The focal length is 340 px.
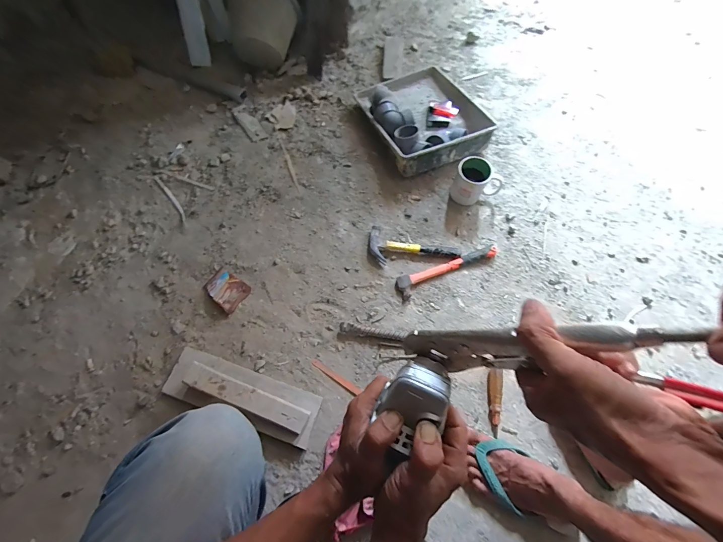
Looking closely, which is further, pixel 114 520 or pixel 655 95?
pixel 655 95

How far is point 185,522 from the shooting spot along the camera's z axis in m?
0.313

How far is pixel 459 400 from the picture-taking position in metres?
0.700

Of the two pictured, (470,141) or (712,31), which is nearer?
(470,141)

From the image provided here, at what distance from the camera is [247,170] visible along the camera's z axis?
0.940 meters

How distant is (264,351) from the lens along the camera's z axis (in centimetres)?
73.2

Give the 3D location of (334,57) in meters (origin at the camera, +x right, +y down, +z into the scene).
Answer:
(-0.094, -0.727, 1.151)

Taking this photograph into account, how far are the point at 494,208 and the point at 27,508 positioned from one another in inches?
46.30

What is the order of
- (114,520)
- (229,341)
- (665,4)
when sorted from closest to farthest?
(114,520) → (229,341) → (665,4)

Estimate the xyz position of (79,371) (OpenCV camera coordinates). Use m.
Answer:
(-0.603, 0.216, 0.723)

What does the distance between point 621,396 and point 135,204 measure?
1072mm

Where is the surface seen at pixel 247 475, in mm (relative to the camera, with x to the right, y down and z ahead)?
(-120, 215, 354)

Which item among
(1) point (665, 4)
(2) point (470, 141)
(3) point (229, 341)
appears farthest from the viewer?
(1) point (665, 4)

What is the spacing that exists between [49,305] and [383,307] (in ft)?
2.554

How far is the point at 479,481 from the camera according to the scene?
1.988ft

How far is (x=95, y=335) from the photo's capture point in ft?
2.442

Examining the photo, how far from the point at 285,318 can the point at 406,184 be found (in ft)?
1.577

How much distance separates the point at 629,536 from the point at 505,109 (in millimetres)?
1028

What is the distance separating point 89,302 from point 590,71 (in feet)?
5.093

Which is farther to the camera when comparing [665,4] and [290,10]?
[665,4]

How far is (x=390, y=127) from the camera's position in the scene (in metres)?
0.900

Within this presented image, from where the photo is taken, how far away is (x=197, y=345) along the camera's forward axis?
0.742m

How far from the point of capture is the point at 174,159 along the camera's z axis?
95.8cm
